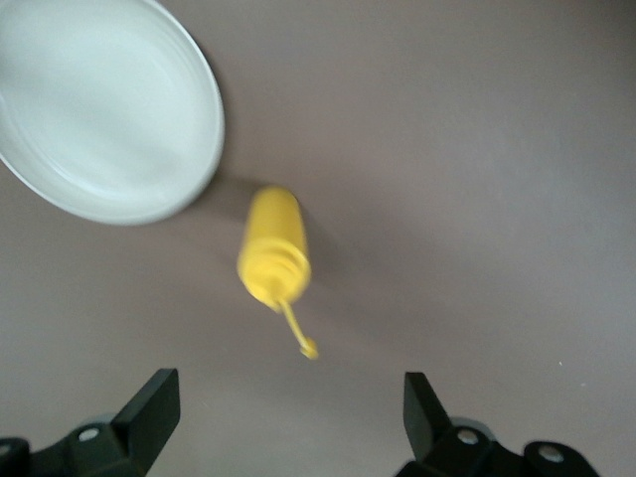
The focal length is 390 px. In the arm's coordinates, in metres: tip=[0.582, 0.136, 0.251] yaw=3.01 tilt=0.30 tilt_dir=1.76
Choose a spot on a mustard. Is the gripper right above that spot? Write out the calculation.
Mustard: at (273, 246)
Where the gripper would land: (285, 250)
Error right in the image ~ -0.008 m
Error up in the image ~ 0.003 m
Image right, in the arm's axes = (cos(yaw), sin(yaw)) = (cos(3.01), sin(3.01)) = (-0.991, 0.131)
Image up, in the arm's axes = (-sin(yaw), cos(yaw)) = (-0.131, -0.991)
Move = error right * image right + error up * image up = -0.008 * (-0.991, 0.131) + 0.003 * (-0.131, -0.991) = (0.008, -0.004) m
Goal = tip + move = (0.582, 0.136) + (0.008, -0.004) = (0.590, 0.132) m
Distance to move = sqrt(0.008**2 + (-0.004)**2) = 0.009 m
Lined up (within 0.02 m)? 0.009 < 0.02, so yes
